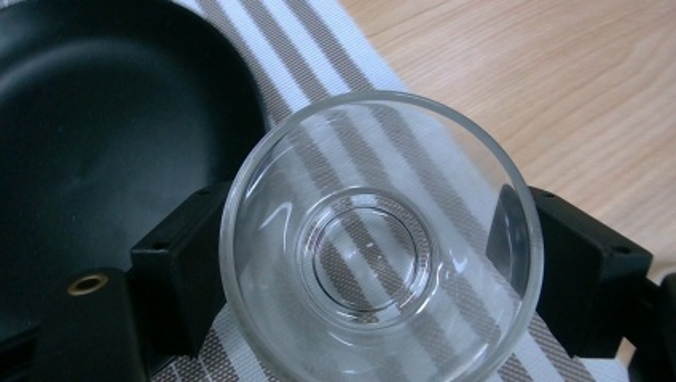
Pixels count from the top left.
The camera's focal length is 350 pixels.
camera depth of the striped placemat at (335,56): 20 centimetres
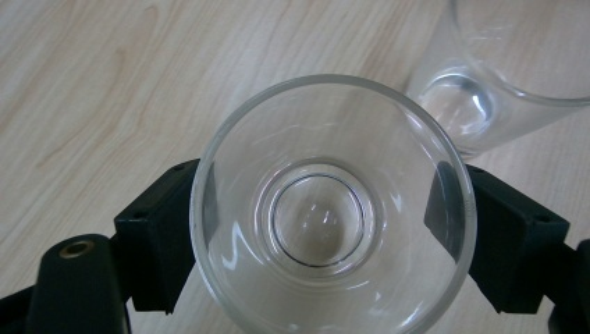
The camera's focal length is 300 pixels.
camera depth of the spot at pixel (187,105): 21 centimetres
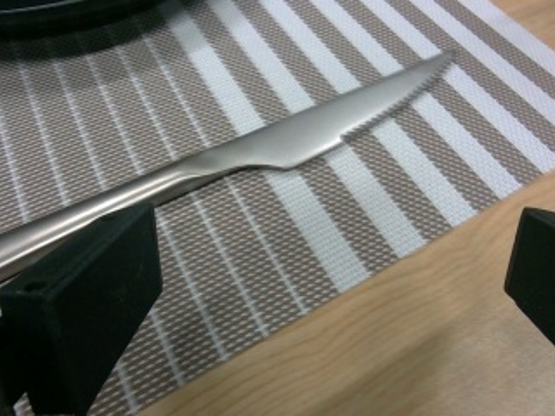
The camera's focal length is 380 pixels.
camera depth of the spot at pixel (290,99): 15 centimetres
